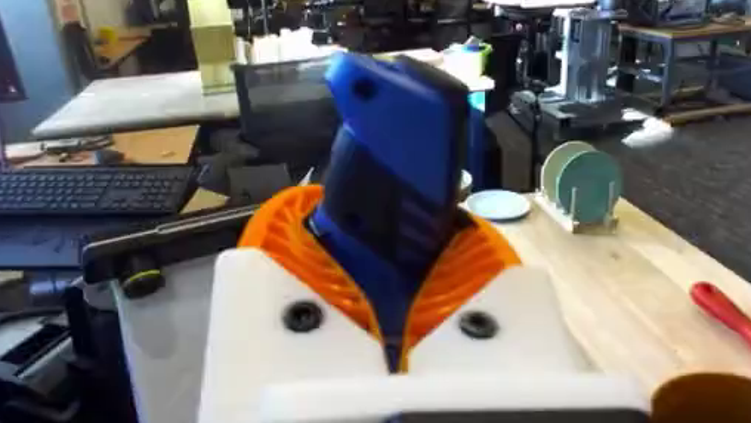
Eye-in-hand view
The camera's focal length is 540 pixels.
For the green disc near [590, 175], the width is 4 inches.
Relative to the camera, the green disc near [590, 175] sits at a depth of 34 inches.
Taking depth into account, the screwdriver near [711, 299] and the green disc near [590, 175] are 11 inches apart.
